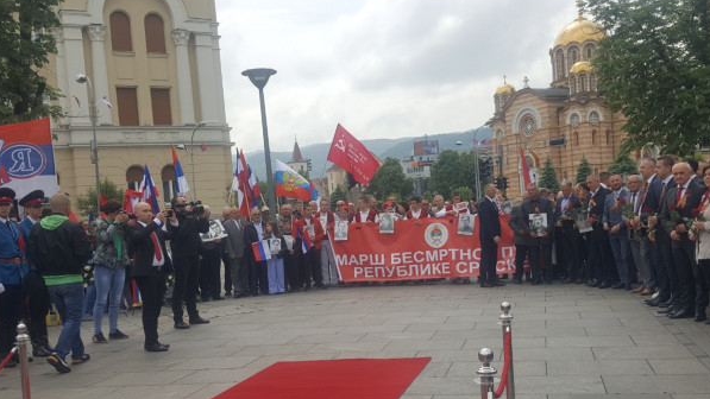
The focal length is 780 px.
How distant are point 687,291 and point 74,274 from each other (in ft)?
25.5

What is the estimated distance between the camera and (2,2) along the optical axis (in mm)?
19025

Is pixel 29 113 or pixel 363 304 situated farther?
pixel 29 113

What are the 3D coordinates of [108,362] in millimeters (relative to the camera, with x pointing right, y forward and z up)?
(-3061, 9843, -2040)

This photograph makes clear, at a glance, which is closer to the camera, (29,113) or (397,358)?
(397,358)

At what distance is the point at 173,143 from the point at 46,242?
4063cm

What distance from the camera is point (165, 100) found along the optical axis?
50.2m

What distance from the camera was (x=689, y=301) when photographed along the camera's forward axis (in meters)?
10.1

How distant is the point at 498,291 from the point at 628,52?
19930 mm

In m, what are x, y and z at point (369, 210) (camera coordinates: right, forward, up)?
(0.34, 18.37, -0.27)

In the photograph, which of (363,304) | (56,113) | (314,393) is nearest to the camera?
(314,393)

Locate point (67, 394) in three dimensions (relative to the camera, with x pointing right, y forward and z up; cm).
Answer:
(-294, 808, -200)

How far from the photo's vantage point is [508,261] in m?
16.8

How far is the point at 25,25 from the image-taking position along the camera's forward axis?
66.8ft

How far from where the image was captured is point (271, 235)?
56.6ft

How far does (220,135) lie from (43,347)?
1644 inches

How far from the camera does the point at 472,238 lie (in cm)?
1698

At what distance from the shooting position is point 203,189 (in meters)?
51.3

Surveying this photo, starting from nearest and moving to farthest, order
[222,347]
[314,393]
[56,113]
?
[314,393] → [222,347] → [56,113]

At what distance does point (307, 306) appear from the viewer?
575 inches

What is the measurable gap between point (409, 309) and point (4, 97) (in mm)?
12694

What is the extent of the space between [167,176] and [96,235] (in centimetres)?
3992

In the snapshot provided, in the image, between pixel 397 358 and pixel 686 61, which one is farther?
pixel 686 61
